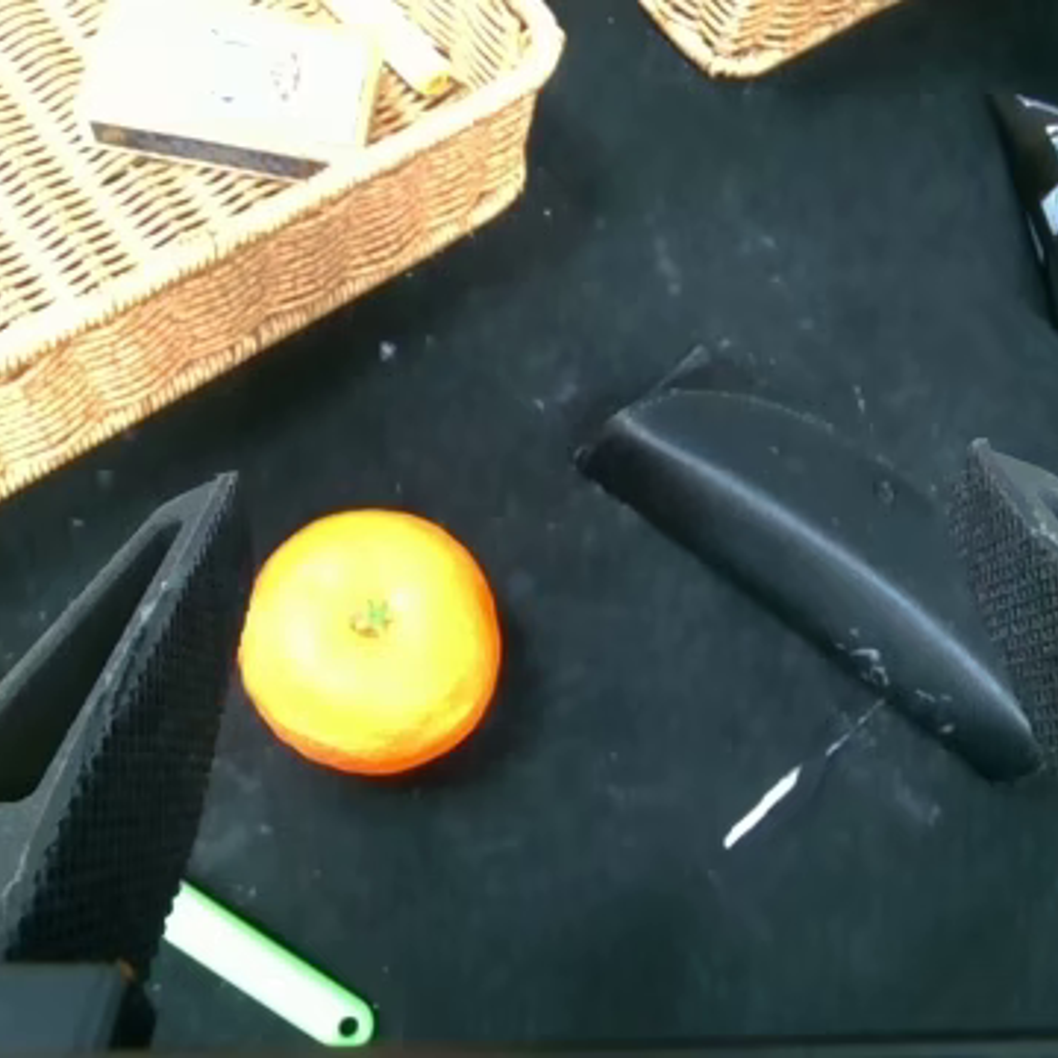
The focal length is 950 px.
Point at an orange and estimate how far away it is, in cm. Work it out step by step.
Position in the image: (371, 627)
Opposite edges: (340, 769), (404, 515)
Size in the image = √((404 - 340)² + (769 - 515)²) = 262 px
True size ≈ 7.1 cm
Depth = focal length · true size / size in the image = 950 · 7.1 / 262 = 25.7 cm
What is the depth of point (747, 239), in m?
0.38
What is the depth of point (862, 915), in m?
0.29
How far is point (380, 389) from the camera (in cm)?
33.2
